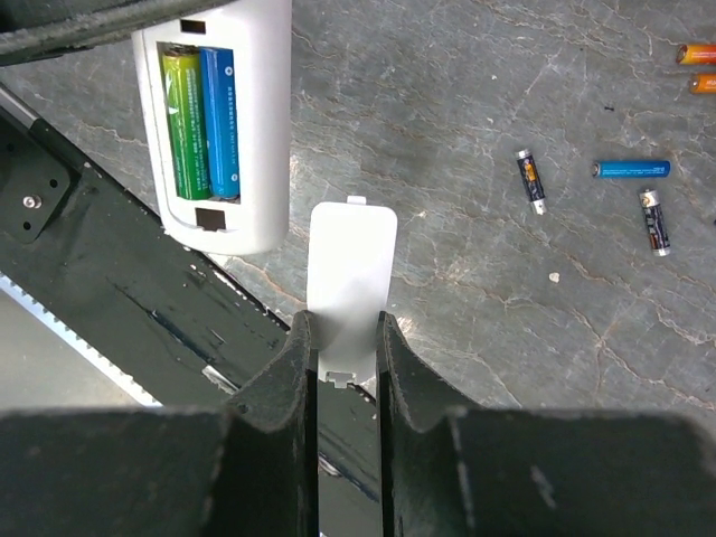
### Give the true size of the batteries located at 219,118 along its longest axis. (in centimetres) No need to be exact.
~4 centimetres

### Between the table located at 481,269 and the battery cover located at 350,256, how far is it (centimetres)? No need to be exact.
~18 centimetres

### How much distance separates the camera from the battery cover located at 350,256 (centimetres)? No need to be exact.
~14 centimetres

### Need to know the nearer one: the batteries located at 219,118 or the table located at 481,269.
The batteries

